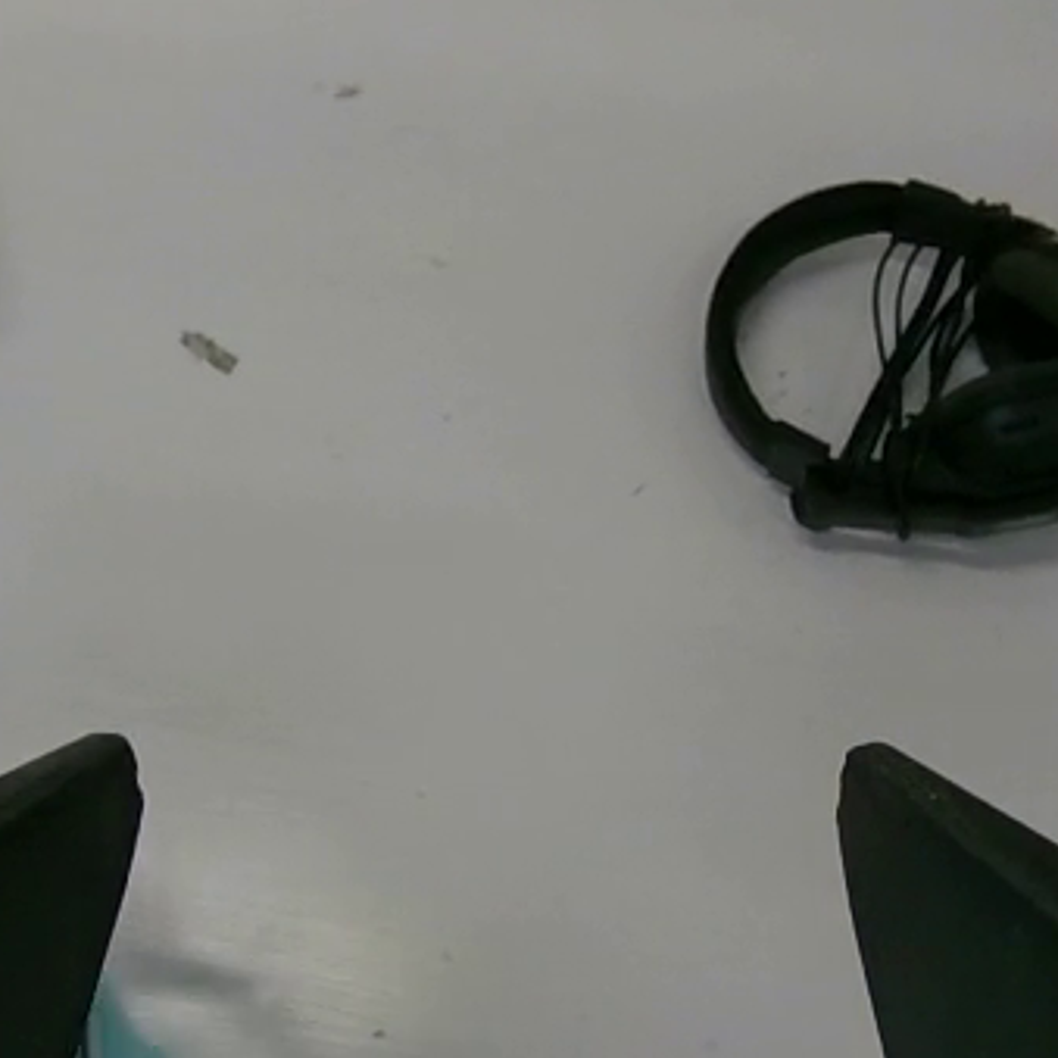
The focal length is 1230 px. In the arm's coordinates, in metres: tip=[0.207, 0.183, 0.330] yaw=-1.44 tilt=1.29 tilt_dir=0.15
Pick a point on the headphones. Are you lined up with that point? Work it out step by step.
Headphones: at (1012, 447)
Going straight down, the gripper lands at: (562, 1026)
Offset right in the picture ≈ 0.175 m
Offset up in the picture ≈ 0.208 m
Picture right, in the arm's axes = (cos(yaw), sin(yaw)) = (cos(-1.44), sin(-1.44)) = (0.130, -0.991)
Picture up, in the arm's axes = (-sin(yaw), cos(yaw)) = (0.991, 0.130)
Move = offset right × picture right + offset up × picture up = 0.175 × (0.130, -0.991) + 0.208 × (0.991, 0.130) = (0.229, -0.146) m
New position = tip + move = (0.207, 0.183) + (0.229, -0.146) = (0.436, 0.037) m
Length of the move = √(0.229² + (-0.146)²) = 0.272 m
Lined up (within 0.02 m)? 0.272 ≥ 0.02, so no
